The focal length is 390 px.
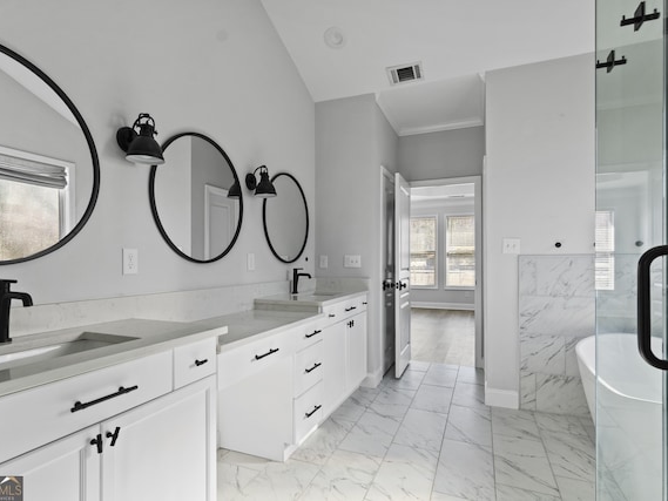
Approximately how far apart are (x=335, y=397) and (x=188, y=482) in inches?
60.6

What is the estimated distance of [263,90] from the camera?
9.79 ft

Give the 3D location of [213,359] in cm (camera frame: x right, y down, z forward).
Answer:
(-49, 45, 156)

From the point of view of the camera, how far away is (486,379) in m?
3.27

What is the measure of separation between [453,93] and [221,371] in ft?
10.9

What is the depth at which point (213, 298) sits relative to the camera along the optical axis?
91.9 inches

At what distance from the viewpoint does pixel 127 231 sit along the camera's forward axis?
5.99 feet

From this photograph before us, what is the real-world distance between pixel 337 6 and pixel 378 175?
55.7 inches

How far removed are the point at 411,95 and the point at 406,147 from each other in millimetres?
950

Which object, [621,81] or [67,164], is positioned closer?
[621,81]

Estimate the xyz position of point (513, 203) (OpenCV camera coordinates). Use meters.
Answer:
(1.47, -0.38, 3.19)

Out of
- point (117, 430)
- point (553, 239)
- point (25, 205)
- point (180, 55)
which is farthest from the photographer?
point (553, 239)

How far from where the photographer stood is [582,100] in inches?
119

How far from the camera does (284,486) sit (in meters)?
2.00

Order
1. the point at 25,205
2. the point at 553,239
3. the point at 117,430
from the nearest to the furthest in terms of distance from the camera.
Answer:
the point at 117,430, the point at 25,205, the point at 553,239

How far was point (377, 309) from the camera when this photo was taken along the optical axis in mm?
3657

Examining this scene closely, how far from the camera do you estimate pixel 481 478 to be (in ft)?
7.00

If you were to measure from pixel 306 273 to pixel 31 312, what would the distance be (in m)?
2.17

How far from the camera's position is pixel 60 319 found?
1.50 metres

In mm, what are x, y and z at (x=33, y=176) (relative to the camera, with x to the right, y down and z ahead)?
(-1156, -284, 1452)

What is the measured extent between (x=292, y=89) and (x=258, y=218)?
131 cm

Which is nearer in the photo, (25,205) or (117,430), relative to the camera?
(117,430)

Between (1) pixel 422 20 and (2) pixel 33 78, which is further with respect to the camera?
(1) pixel 422 20
